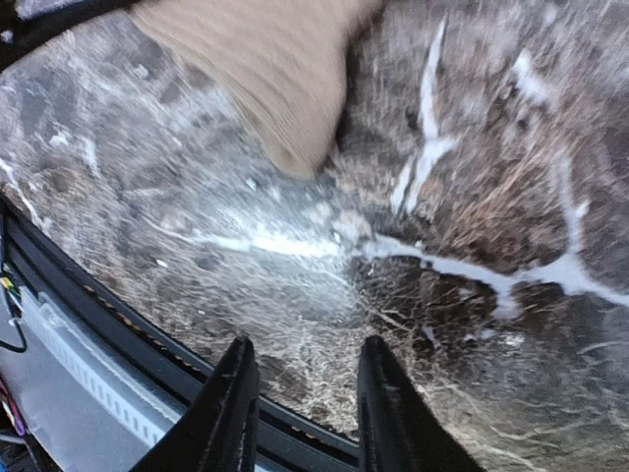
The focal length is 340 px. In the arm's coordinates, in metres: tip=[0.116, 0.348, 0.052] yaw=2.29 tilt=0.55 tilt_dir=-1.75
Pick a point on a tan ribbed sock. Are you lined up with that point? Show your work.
Tan ribbed sock: pixel (276, 51)
Going straight down, the gripper lands at: (357, 291)
Offset right in the picture ≈ -0.033 m
Offset up in the picture ≈ 0.096 m
Picture right, in the arm's axes = (cos(yaw), sin(yaw)) = (cos(2.29), sin(2.29)) = (-0.659, 0.752)
Picture up, in the arm's axes = (-sin(yaw), cos(yaw)) = (-0.752, -0.659)
Move = offset right × picture right + offset up × picture up = -0.033 × (-0.659, 0.752) + 0.096 × (-0.752, -0.659) = (-0.050, -0.088) m
Goal = tip + move = (0.116, 0.348) + (-0.050, -0.088) = (0.066, 0.260) m
Distance to move = √((-0.050)² + (-0.088)²) = 0.101 m
Lined up (within 0.02 m)? 0.101 ≥ 0.02, so no
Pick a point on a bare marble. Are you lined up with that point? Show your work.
Bare marble: pixel (459, 233)
Going straight down, the gripper lands at: (357, 291)
Offset right in the picture ≈ 0.037 m
Offset up in the picture ≈ 0.025 m
Picture right, in the arm's axes = (cos(yaw), sin(yaw)) = (cos(2.29), sin(2.29)) = (-0.659, 0.752)
Picture up, in the arm's axes = (-sin(yaw), cos(yaw)) = (-0.752, -0.659)
Move = offset right × picture right + offset up × picture up = 0.037 × (-0.659, 0.752) + 0.025 × (-0.752, -0.659) = (-0.043, 0.011) m
Goal = tip + move = (0.116, 0.348) + (-0.043, 0.011) = (0.073, 0.359) m
Distance to move = √((-0.043)² + 0.011²) = 0.044 m
Lined up (within 0.02 m)? 0.044 ≥ 0.02, so no
